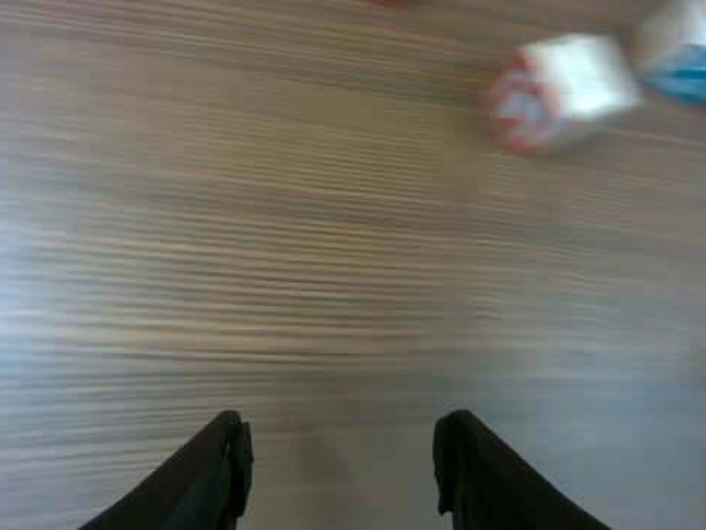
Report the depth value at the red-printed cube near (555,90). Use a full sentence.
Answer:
Relative to the camera, the red-printed cube near (555,90) sits at a depth of 16.9 centimetres.
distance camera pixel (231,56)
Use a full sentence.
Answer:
The depth of pixel (231,56) is 16.7 centimetres.
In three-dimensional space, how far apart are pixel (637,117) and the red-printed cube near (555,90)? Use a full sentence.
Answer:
Going straight from pixel (637,117) to the red-printed cube near (555,90) covers 8.0 centimetres.
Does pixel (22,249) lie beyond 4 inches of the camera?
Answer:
Yes.
